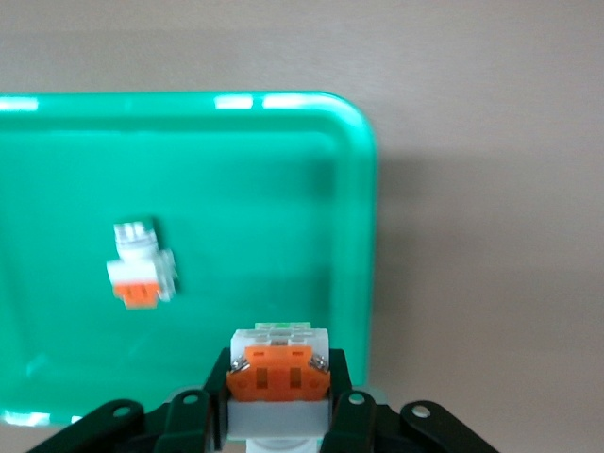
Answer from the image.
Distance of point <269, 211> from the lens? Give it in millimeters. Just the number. 265
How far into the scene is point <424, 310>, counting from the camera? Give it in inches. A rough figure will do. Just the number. 11
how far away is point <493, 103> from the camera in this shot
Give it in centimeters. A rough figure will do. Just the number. 23
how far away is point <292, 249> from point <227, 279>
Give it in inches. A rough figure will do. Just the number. 2
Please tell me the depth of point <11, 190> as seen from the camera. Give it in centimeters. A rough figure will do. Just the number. 28
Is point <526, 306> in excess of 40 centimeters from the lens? no
